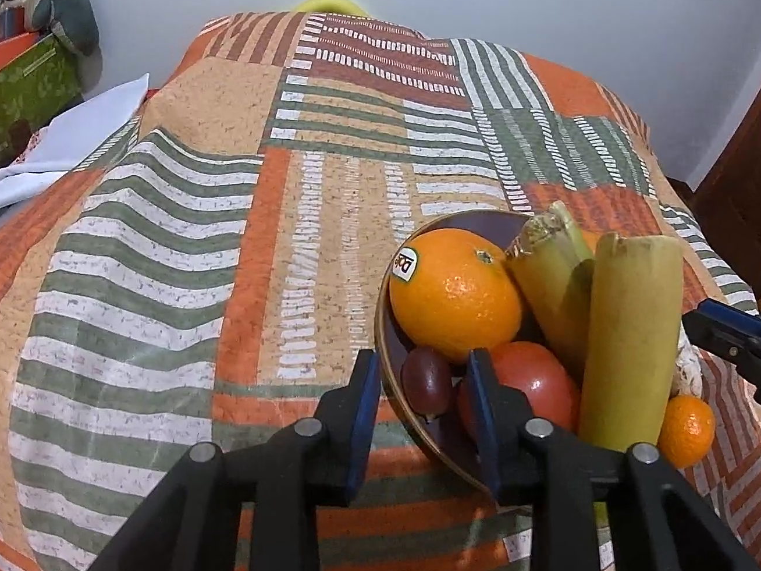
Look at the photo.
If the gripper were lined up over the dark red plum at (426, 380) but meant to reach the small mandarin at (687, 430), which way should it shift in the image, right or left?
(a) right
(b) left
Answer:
(a) right
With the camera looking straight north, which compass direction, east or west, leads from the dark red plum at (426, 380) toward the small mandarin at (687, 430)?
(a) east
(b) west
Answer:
(a) east
